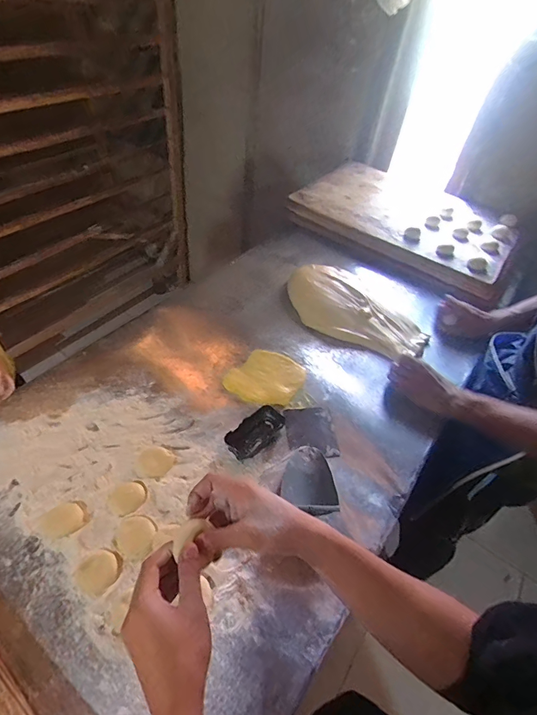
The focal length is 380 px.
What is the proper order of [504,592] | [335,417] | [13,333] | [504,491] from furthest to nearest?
[13,333], [504,592], [504,491], [335,417]

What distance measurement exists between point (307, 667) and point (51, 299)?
74.76 inches

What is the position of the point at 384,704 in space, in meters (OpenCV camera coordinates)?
(0.291, 0.871, 0.964)

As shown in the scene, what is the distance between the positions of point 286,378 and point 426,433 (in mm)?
290

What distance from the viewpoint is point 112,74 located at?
5.325ft

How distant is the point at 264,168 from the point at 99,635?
63.19 inches

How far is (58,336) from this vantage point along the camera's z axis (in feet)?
6.272

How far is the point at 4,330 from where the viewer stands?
1.687 meters

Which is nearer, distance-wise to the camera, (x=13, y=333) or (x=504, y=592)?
(x=504, y=592)

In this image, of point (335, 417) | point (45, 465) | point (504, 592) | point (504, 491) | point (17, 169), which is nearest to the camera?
point (45, 465)

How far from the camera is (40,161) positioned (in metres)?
1.421

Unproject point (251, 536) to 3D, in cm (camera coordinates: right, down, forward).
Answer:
(-1.7, 18.2, 39.2)

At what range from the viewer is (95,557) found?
0.499 m

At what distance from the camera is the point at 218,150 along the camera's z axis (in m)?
1.688

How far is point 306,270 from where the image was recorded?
93.3cm

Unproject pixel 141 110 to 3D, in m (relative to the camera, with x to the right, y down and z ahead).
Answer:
(-0.570, -1.109, 1.725)

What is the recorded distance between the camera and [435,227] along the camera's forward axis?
1137 mm

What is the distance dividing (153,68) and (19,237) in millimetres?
887

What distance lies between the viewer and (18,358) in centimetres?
175.6

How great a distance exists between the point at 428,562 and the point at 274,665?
2.724ft

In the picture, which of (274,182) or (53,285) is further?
(53,285)

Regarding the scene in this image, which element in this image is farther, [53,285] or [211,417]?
[53,285]

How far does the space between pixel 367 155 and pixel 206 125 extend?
0.728 m
